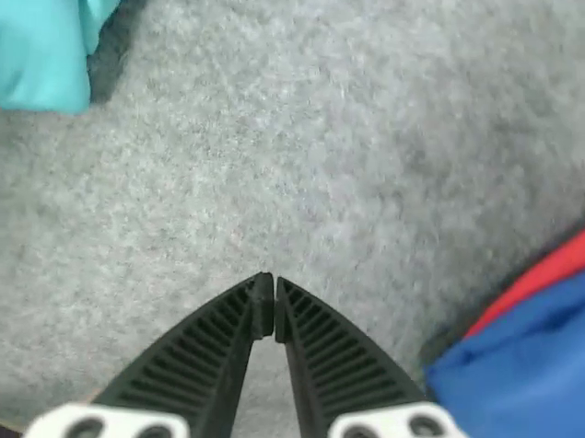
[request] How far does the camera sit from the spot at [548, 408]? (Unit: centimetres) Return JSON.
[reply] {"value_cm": 19.7}
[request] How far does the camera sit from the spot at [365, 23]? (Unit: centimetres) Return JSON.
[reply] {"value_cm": 20.6}
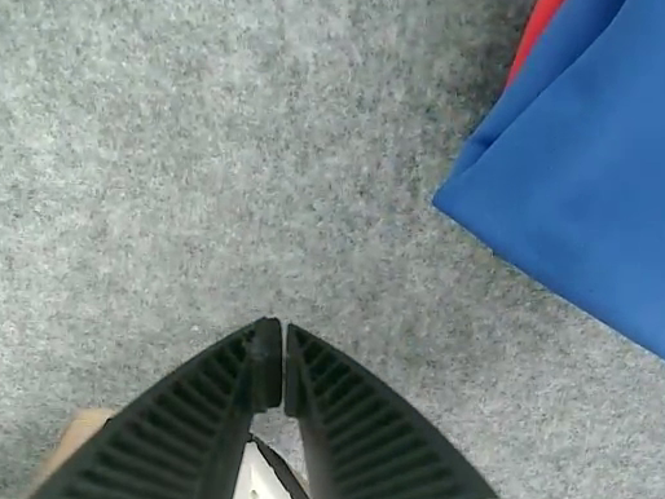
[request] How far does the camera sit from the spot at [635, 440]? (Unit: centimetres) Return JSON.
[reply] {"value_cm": 27.0}
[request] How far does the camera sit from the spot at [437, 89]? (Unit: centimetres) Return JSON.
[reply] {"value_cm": 20.9}
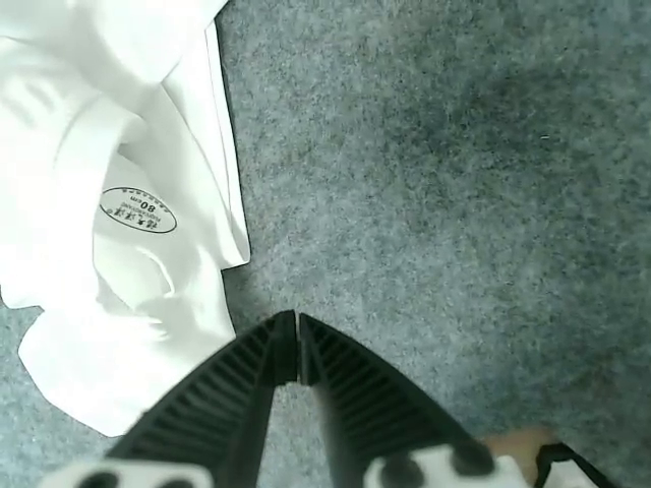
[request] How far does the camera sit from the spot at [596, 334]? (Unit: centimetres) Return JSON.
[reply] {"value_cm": 20.6}
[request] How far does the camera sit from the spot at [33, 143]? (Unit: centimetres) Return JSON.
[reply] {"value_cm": 16.6}
